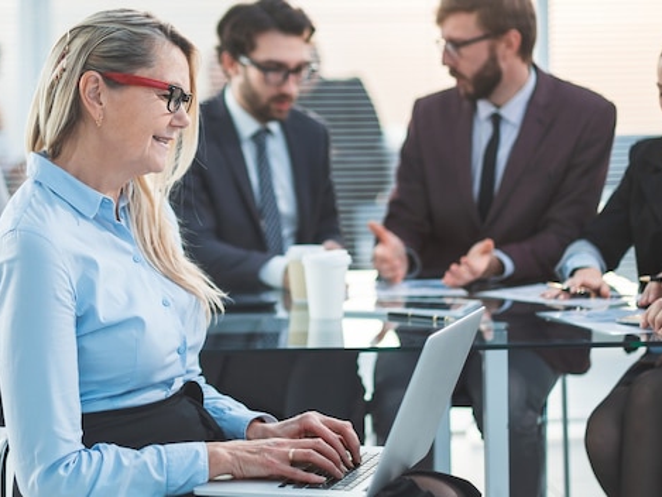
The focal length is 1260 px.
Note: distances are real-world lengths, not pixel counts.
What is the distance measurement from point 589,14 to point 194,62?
356cm

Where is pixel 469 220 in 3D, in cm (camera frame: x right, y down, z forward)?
(37, -7, 338)

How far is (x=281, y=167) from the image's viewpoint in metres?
3.51

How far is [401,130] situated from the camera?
5392 millimetres

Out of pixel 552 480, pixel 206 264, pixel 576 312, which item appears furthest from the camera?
pixel 552 480

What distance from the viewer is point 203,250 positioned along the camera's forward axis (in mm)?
3249

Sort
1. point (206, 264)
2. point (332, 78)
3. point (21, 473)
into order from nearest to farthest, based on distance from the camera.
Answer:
point (21, 473) → point (206, 264) → point (332, 78)

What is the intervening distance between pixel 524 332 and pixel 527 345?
0.40 ft

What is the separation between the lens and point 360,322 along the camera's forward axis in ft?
8.34

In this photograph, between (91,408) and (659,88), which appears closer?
(91,408)

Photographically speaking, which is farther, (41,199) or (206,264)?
(206,264)

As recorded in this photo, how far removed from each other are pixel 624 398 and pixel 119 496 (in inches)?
53.0

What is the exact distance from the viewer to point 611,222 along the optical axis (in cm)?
316

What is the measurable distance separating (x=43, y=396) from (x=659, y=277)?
1547 millimetres

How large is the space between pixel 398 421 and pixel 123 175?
0.59 meters

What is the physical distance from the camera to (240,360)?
2.83m

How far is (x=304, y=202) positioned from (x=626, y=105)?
2.28 m

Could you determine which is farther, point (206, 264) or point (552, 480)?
point (552, 480)

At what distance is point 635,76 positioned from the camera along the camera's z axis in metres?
5.27

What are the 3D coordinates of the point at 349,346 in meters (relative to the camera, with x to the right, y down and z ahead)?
(0.03, 0.18, 2.27)

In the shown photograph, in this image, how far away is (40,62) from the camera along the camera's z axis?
16.9ft

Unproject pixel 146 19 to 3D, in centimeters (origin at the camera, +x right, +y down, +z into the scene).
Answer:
(-28, -35, 189)

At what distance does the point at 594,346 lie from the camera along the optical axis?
7.42 ft
